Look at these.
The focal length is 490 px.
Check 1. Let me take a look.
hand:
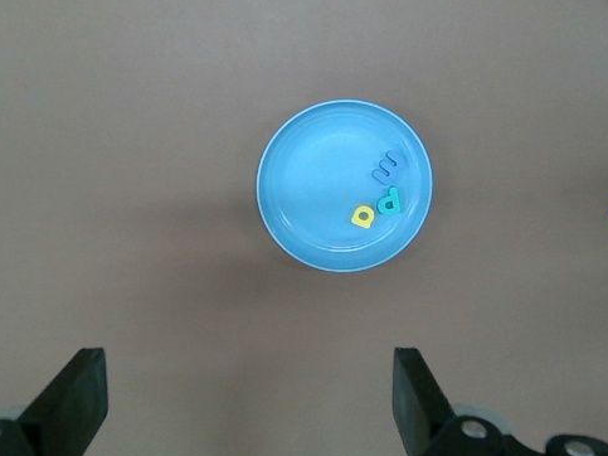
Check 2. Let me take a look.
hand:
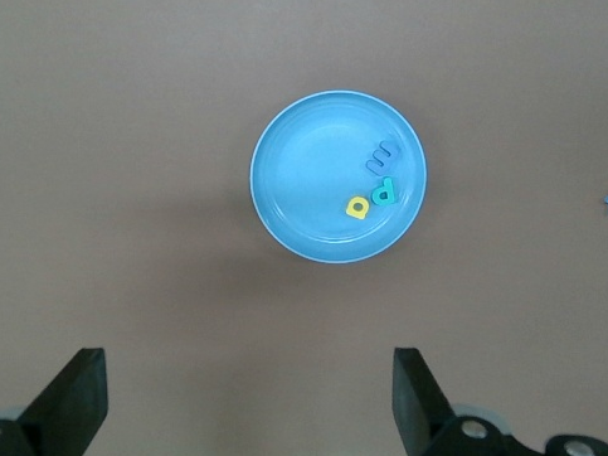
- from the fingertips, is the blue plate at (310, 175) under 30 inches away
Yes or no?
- yes
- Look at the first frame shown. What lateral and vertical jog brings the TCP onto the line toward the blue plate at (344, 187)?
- right 3.2 inches and up 0.5 inches
